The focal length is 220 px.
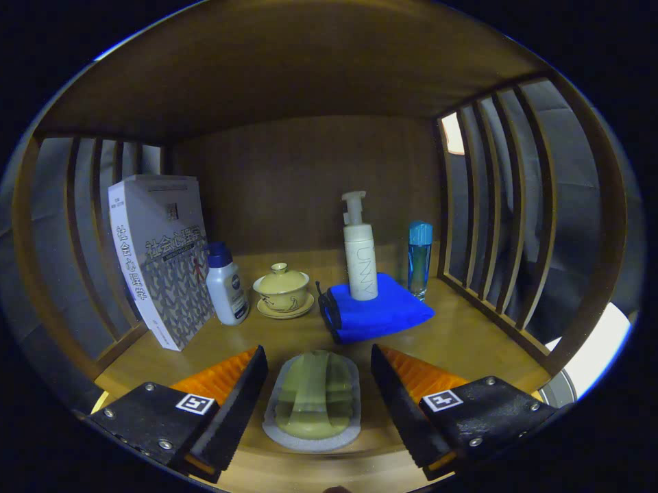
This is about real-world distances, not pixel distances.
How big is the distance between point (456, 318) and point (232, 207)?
0.436 meters

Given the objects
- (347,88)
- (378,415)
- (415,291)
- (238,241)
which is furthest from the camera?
(238,241)

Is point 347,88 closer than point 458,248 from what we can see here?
Yes

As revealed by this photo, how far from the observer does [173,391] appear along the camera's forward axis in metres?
0.061

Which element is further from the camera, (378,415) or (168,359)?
(168,359)

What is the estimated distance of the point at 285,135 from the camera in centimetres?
35.5

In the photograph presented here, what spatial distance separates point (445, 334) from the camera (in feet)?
0.809

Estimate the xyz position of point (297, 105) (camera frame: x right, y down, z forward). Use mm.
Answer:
(-47, -264, 294)

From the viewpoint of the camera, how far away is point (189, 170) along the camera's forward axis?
35.8 centimetres

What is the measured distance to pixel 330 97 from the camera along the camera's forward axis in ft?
0.891

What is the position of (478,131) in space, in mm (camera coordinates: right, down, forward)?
(222, -197, 231)

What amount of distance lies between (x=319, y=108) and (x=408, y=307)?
0.387 metres

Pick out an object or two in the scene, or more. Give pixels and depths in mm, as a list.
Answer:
- blue cap (218, 255): 274 mm
- saucer (299, 311): 311 mm
- white pump bottle (360, 250): 329 mm
- slim blue bottle (419, 259): 324 mm
- wooden countertop (460, 335): 235 mm
- wooden back wall (303, 178): 379 mm

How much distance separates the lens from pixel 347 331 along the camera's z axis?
0.259 meters

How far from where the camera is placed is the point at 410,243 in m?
0.323

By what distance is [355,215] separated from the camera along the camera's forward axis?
33.5cm

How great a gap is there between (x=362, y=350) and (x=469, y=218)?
0.279 meters

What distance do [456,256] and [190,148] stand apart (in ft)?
1.862
